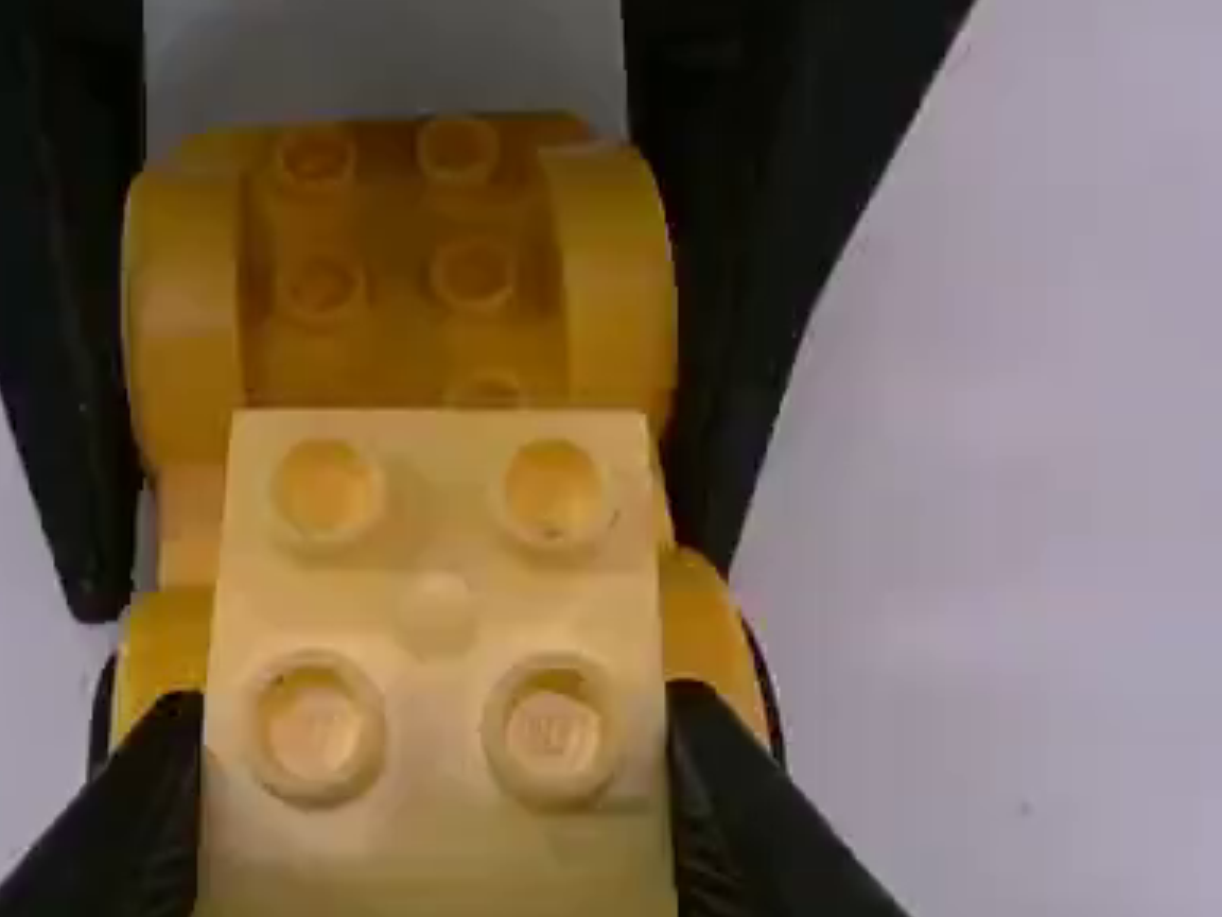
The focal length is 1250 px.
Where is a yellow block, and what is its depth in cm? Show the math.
Location: (431, 867)
Edges: (208, 730), (663, 730)
Span in the image = 663 - 208 = 455 px
Real span ≈ 3.1 cm
Distance from the camera = focal length · real span / span in the image = 1250 · 3.1 / 455 = 8.5 cm
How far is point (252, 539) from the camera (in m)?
0.09
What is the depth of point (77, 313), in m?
0.11
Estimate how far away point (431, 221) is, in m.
0.12
